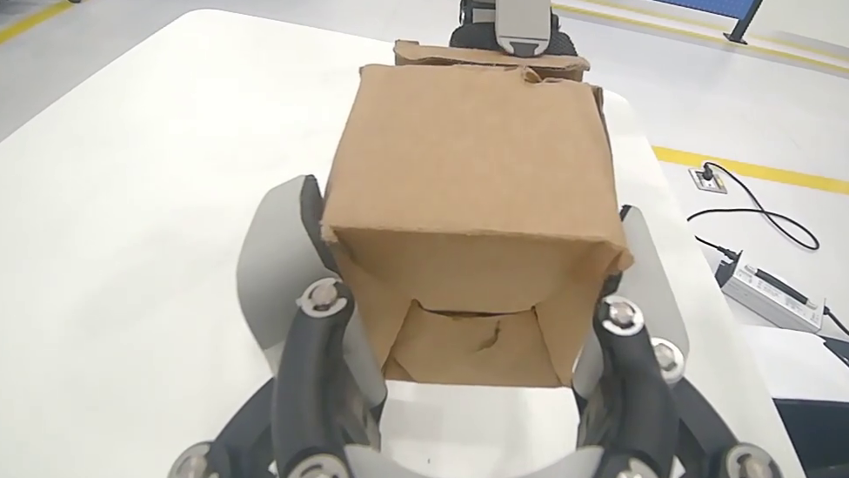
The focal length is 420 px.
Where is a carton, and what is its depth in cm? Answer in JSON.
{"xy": [468, 163], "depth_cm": 10.5}
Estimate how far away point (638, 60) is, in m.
2.372
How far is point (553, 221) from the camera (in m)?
0.095
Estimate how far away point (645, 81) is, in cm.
218.8
